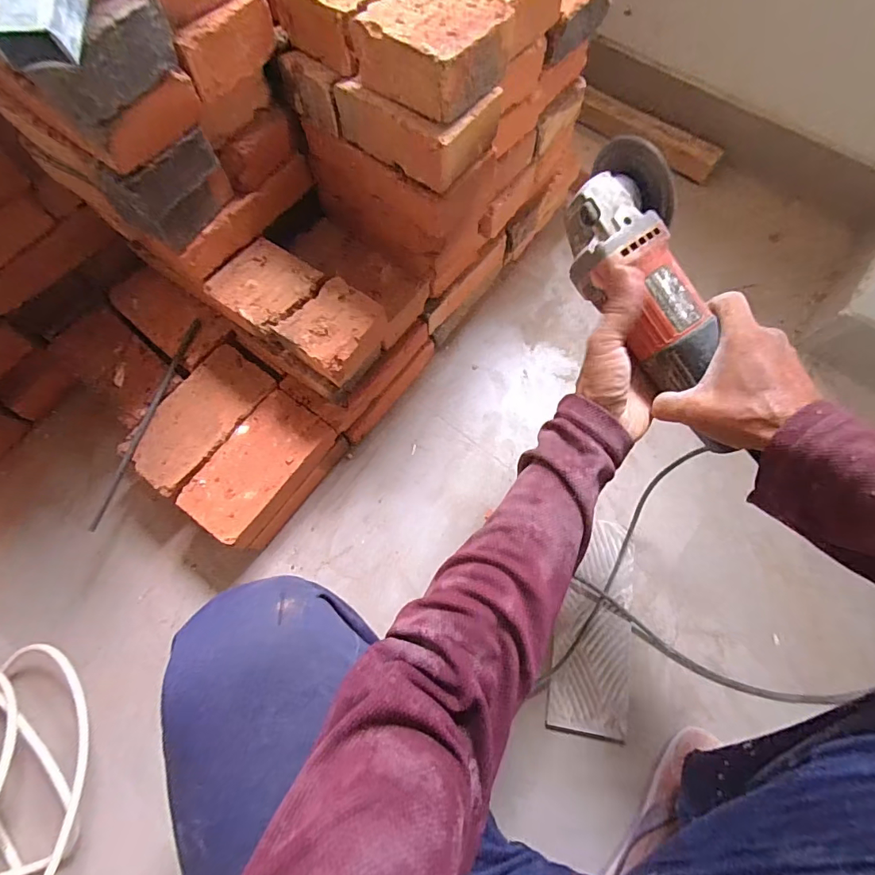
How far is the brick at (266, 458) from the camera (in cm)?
59.4
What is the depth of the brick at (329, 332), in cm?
54.5
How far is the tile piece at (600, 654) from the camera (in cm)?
59.4
